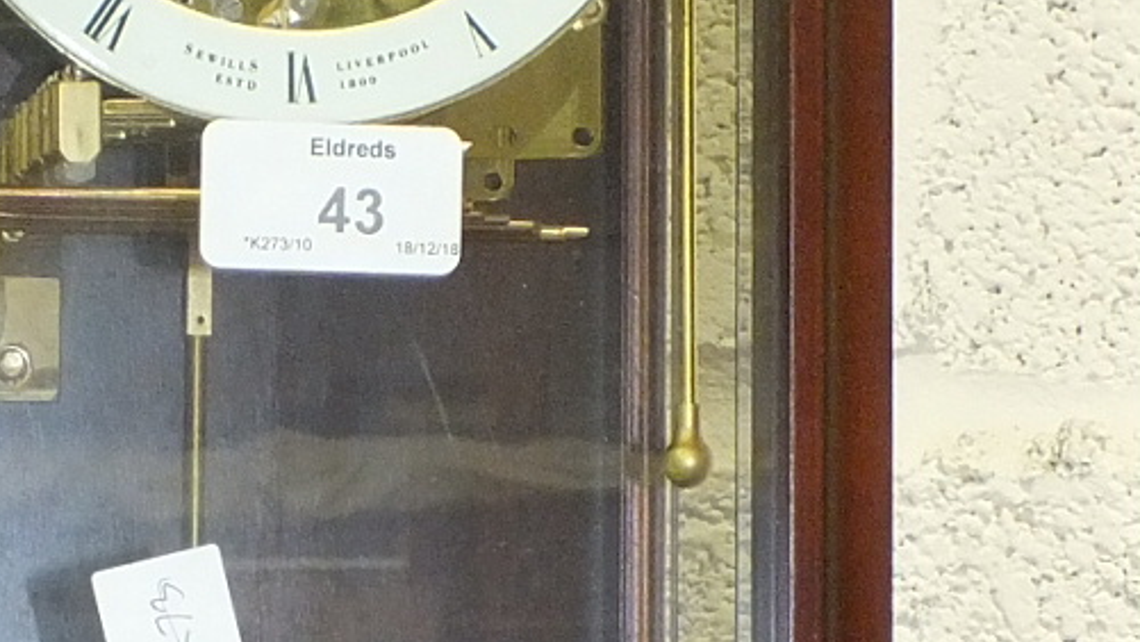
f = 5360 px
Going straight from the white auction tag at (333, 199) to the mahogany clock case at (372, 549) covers 7 cm.
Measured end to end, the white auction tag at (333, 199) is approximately 5 cm.
